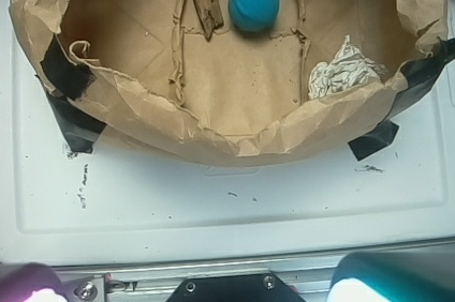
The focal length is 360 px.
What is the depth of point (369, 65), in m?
0.28
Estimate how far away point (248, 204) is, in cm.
29.4
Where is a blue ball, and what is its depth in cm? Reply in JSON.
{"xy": [254, 1], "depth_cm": 27.2}
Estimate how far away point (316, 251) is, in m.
0.29
